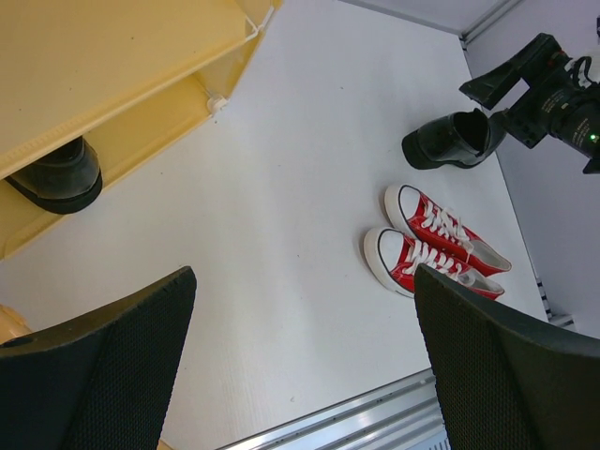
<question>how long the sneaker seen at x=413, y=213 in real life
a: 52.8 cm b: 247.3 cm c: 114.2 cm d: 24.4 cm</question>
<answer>d</answer>
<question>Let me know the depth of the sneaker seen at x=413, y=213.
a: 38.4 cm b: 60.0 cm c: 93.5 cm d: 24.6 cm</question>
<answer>b</answer>
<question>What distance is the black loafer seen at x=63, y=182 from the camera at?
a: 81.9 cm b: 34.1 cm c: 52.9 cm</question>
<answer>b</answer>
